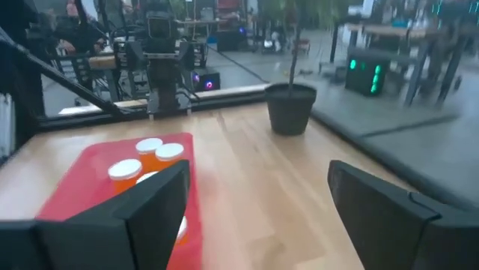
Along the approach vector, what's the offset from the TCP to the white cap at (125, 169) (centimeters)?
Around 21 cm.
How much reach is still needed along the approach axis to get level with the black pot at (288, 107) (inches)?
Around 16 in.
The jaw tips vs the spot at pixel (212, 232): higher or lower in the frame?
Higher.
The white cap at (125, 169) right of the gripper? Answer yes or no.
No.
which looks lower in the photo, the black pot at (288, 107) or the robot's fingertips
The robot's fingertips.
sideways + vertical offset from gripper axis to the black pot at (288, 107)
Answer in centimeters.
Right 10 cm, down 7 cm.
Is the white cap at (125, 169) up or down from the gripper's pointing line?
Down.
